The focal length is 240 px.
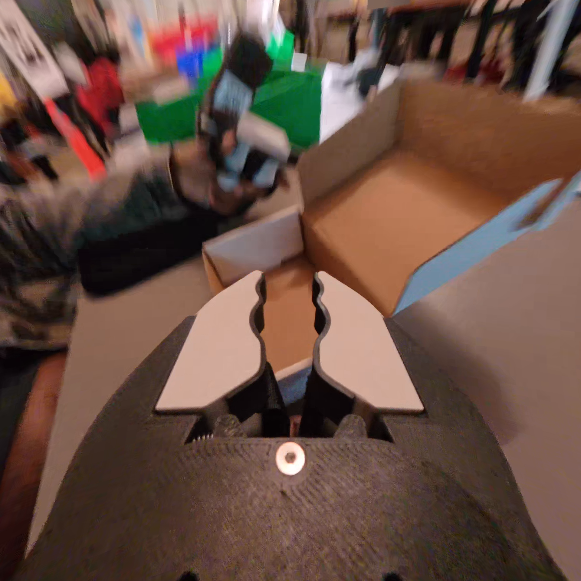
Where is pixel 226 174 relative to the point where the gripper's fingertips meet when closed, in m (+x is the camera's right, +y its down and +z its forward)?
(-0.067, -0.114, 0.112)

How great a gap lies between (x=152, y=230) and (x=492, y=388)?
405 mm

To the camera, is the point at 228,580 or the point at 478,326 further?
the point at 478,326

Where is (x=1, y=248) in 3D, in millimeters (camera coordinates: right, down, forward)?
(-356, -52, 300)

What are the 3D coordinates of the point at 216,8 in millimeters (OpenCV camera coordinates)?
(-1338, -5113, 4426)

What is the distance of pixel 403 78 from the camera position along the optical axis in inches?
7.83

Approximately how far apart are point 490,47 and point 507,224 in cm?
303.4

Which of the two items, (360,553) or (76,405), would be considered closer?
(360,553)

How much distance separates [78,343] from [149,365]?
0.273 metres

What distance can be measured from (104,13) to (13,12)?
3.243 metres

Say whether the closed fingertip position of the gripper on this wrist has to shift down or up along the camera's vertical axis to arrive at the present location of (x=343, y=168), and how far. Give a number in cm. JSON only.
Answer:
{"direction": "up", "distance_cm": 10.7}

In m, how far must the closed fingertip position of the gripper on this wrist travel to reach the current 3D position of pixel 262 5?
1.204

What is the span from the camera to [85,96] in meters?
1.483

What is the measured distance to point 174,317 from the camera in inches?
10.44

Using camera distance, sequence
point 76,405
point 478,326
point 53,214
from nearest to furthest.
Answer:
point 478,326 < point 76,405 < point 53,214

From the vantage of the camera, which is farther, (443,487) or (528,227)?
(528,227)

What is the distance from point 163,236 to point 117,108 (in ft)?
6.167

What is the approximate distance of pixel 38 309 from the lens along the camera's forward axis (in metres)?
0.302

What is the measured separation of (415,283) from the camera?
132 millimetres

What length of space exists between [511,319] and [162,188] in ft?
1.258

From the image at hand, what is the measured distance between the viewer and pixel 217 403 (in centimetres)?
6.4

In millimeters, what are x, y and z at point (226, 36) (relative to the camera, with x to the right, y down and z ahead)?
(-241, -956, 919)

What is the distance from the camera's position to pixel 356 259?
195 mm

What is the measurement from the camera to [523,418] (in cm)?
15.6

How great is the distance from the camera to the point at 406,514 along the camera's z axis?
1.68 inches

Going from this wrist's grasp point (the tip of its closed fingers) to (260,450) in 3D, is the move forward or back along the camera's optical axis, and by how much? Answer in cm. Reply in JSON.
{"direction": "back", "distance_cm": 9.4}

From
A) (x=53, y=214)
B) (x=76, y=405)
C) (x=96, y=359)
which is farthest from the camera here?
(x=53, y=214)
